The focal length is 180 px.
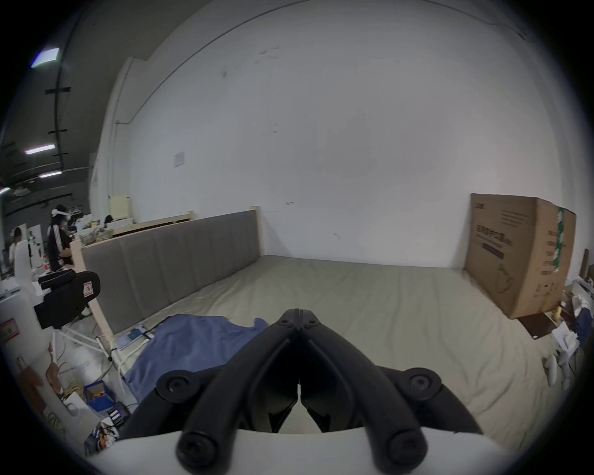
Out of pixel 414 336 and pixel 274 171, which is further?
pixel 274 171

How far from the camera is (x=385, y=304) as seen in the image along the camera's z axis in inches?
24.77

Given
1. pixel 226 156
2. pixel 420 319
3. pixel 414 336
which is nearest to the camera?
pixel 414 336

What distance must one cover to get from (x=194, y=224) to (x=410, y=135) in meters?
1.332

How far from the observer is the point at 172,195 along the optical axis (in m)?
1.806

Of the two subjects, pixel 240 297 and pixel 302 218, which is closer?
pixel 240 297

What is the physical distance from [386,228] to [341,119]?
0.765 metres

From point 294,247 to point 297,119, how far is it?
0.937 metres

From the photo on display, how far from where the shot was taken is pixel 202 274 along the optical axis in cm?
83.5

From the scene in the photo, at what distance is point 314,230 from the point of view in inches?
47.58

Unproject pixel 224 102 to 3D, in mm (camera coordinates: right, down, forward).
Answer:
(-683, -1278, 1252)

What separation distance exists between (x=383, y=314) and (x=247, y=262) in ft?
3.002

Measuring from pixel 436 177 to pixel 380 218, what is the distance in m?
0.462

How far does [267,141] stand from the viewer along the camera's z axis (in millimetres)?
1189

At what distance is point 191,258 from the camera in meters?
0.773

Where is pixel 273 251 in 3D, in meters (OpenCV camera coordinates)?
(-0.184, 0.109, 1.376)

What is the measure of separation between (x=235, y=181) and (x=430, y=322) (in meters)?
1.558

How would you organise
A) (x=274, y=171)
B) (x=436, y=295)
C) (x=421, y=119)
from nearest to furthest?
1. (x=436, y=295)
2. (x=421, y=119)
3. (x=274, y=171)

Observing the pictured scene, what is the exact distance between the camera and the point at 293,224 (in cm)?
126.1

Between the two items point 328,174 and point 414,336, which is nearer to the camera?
point 414,336

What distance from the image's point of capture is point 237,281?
2.991 ft

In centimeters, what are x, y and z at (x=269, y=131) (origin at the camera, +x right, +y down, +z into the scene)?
(-20.1, -79.8, 116.2)

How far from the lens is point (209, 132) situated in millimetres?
1382
